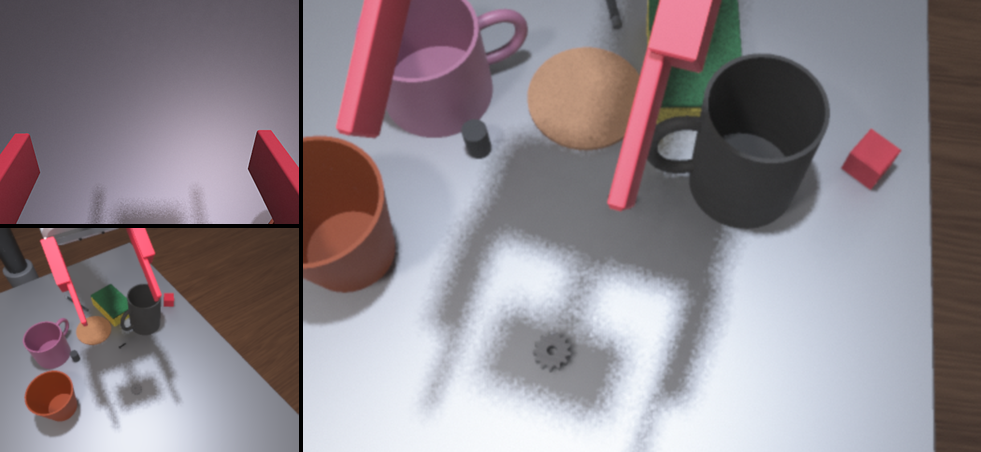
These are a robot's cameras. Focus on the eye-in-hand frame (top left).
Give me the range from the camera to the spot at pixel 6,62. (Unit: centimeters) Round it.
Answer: It's 53 cm away.
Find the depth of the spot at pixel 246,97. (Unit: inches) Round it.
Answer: The depth is 19 in.
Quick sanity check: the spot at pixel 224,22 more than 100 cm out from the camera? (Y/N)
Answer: N
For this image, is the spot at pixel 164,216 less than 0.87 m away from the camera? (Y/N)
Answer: Y
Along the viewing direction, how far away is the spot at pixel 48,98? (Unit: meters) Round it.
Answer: 0.48 m from the camera.
